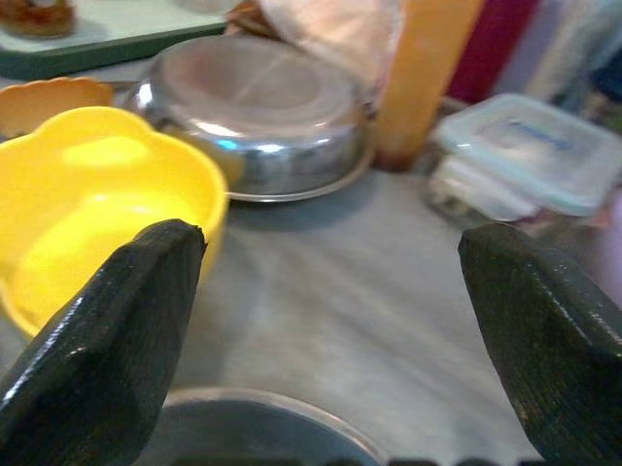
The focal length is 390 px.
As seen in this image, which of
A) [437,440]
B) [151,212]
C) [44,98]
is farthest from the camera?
[44,98]

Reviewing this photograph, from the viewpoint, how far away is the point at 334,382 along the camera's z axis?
0.530 ft

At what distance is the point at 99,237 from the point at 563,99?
0.443 meters

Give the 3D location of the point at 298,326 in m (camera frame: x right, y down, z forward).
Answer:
(-0.006, 0.045, 0.180)

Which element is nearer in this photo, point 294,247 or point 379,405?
point 379,405

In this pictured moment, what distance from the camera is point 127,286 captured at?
0.212 feet

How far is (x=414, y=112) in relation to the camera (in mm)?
264

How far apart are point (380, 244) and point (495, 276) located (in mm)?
149

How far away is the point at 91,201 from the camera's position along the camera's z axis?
193 mm

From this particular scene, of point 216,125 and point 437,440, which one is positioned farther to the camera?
point 216,125

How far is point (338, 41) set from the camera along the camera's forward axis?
0.277 metres

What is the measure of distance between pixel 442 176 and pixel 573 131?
0.099 metres

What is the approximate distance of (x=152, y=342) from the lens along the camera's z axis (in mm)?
69

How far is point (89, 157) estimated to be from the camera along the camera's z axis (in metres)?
0.188

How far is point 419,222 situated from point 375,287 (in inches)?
2.64

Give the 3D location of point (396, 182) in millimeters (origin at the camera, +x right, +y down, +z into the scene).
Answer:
(60, -32, 279)

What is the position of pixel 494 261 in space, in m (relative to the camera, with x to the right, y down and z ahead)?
(0.038, 0.007, 0.082)

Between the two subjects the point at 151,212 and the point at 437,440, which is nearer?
the point at 437,440

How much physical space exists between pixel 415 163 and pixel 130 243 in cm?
25.6

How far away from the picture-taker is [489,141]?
243 millimetres

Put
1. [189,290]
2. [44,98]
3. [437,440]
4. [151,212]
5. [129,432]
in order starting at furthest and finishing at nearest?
[44,98] > [151,212] > [437,440] > [189,290] > [129,432]

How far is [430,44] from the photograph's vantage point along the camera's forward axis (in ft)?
0.785

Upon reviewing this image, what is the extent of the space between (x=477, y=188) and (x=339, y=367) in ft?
0.468
